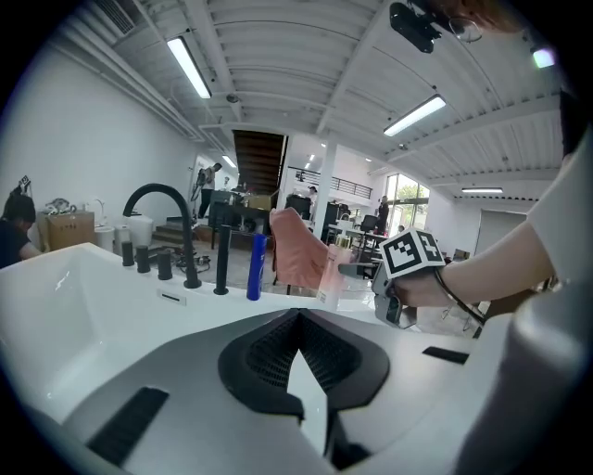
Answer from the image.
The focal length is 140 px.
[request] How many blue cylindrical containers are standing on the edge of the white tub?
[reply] One
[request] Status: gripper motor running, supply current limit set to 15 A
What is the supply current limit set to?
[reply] 15 A
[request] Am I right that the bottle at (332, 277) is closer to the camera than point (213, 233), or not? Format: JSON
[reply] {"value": true}
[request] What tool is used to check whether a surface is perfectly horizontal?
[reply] A spirit level
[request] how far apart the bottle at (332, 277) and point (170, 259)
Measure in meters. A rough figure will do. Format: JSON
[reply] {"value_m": 0.5}
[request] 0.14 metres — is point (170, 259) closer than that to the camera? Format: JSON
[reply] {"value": false}
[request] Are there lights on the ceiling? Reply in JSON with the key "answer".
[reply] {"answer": "yes"}
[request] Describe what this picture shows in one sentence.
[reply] A fisheye view from a gripper over a white tub with a black curved faucet, with a person's hand holding a device with a black-and-white marker cube and a large workspace with people in the background.
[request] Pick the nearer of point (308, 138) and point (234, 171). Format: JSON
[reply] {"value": "point (308, 138)"}
